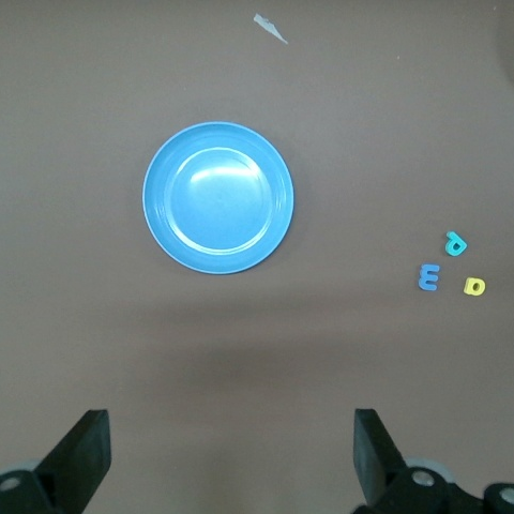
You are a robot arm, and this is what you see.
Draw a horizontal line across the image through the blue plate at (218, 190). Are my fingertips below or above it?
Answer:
below
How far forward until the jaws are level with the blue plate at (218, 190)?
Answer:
about 40.6 cm
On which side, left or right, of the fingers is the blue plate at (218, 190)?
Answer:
left
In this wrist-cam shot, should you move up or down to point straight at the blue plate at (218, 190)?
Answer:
up
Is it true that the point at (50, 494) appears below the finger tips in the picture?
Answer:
yes
